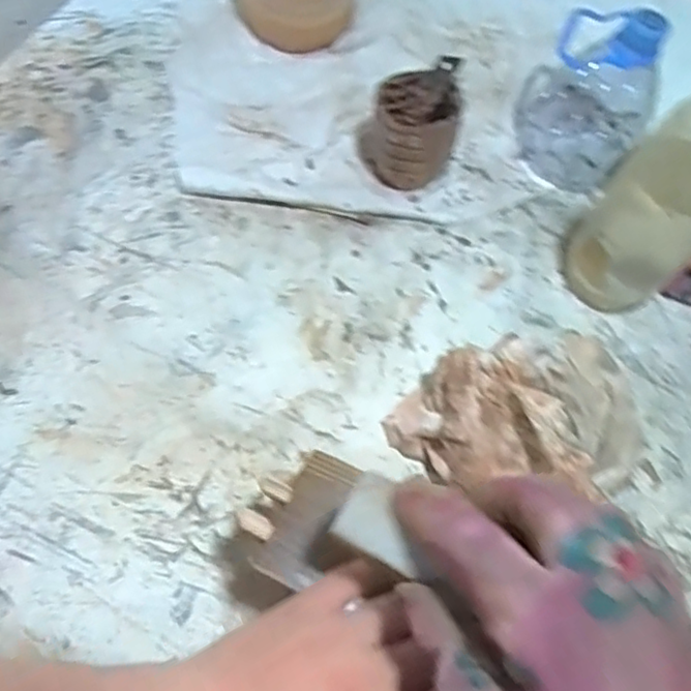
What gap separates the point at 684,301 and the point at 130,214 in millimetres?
444

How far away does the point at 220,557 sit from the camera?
40.9cm

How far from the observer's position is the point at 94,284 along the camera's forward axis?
49.1 cm

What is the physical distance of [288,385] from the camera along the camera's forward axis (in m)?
0.465

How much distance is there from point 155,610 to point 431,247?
0.328 metres

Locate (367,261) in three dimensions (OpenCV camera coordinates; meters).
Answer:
(0.018, -0.066, 0.517)

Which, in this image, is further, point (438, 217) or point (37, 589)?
point (438, 217)

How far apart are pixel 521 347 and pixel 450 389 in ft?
0.184

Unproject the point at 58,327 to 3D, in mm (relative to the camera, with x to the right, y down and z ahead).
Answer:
(-206, -13, 472)

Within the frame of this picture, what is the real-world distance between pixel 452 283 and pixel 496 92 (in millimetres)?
213

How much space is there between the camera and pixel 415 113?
520 mm

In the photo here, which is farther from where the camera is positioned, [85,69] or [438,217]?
[85,69]

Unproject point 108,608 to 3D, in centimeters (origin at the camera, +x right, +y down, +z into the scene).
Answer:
(-14.1, 15.6, 38.9)

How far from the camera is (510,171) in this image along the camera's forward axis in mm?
569

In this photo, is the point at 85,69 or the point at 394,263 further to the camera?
the point at 85,69

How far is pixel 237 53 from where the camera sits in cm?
60.4

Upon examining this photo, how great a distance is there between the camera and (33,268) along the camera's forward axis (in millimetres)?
498

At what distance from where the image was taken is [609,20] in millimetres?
507

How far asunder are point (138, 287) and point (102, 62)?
0.818 ft

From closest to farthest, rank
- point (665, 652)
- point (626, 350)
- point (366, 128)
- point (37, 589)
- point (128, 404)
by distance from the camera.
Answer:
1. point (665, 652)
2. point (37, 589)
3. point (128, 404)
4. point (626, 350)
5. point (366, 128)

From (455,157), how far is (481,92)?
8.4cm

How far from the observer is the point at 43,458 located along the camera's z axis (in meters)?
0.431

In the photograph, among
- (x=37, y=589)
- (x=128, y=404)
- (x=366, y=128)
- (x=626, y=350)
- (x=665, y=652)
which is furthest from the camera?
(x=366, y=128)
